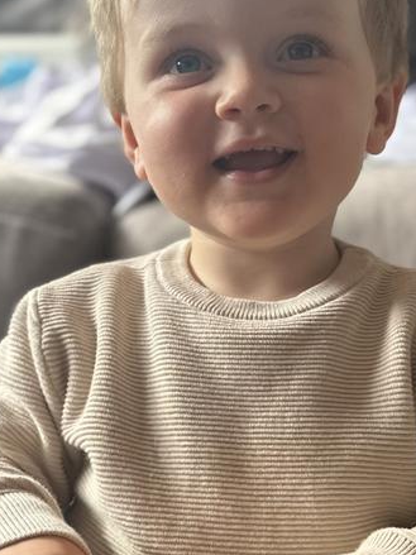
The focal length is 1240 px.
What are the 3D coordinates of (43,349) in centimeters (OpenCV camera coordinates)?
(-9, 4, 71)

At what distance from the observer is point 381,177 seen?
3.60ft

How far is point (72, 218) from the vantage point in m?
1.18

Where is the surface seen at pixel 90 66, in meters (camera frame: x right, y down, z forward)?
(-0.15, -0.27, 1.60)

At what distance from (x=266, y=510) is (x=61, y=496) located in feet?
0.43

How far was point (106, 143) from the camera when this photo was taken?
1.34m

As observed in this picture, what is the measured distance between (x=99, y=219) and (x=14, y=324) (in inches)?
19.3

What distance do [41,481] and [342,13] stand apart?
0.31 meters

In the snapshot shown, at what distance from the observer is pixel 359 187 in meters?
1.08

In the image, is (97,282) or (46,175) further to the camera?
(46,175)

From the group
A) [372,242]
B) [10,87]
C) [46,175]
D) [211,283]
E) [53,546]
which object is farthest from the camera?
[10,87]

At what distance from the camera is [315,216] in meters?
0.68

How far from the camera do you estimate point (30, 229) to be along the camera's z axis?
1165mm

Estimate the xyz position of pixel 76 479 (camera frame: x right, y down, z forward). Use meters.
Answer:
(-0.08, 0.12, 0.72)

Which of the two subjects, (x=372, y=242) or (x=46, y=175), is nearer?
(x=372, y=242)

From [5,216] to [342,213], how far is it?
12.7 inches

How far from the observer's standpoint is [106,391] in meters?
0.69

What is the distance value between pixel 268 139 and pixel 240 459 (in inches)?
6.8

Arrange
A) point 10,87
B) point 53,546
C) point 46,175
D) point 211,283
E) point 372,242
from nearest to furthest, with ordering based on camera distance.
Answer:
point 53,546 < point 211,283 < point 372,242 < point 46,175 < point 10,87

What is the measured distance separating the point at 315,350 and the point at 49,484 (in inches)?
6.7

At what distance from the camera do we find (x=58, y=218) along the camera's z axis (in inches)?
46.3

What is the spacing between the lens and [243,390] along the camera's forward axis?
2.22 ft

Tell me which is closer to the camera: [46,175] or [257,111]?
[257,111]
